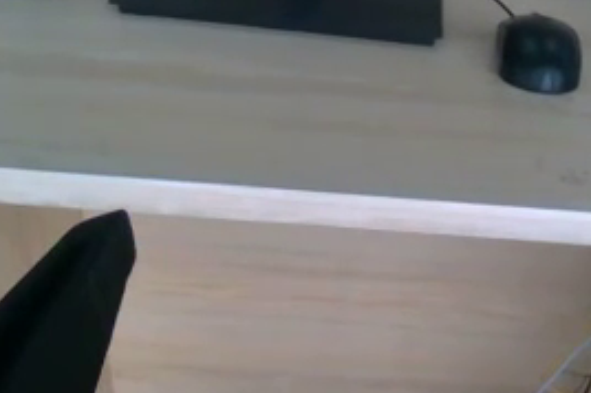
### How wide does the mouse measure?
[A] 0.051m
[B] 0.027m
[A] 0.051m

